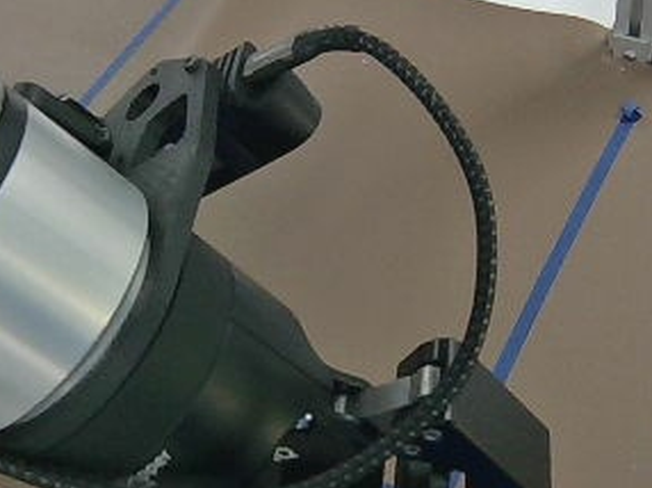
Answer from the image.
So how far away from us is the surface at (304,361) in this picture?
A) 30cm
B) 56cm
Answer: A)
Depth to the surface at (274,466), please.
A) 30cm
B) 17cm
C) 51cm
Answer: A)
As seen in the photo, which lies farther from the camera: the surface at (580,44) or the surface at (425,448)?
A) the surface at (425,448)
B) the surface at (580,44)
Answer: B)
